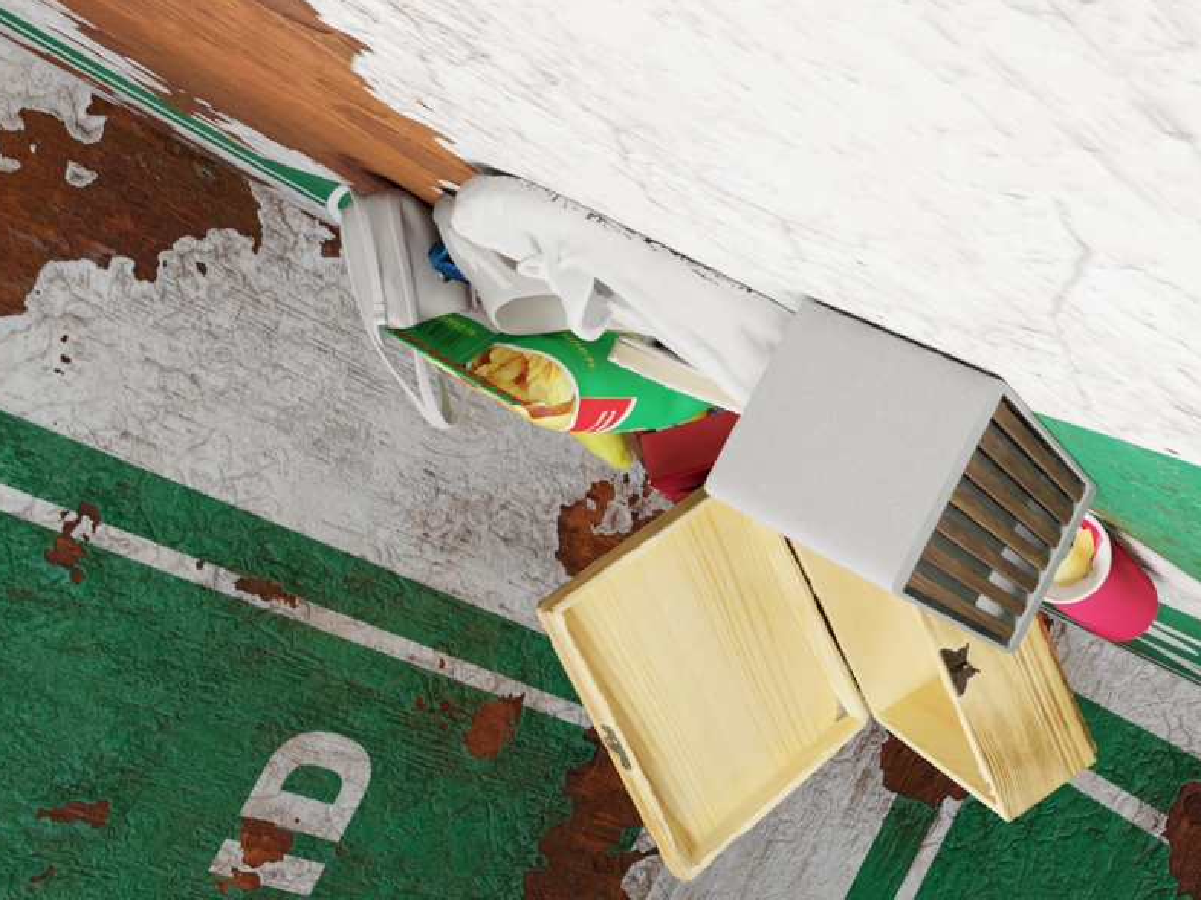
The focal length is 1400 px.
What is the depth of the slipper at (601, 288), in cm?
86.3
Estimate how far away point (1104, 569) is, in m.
1.056
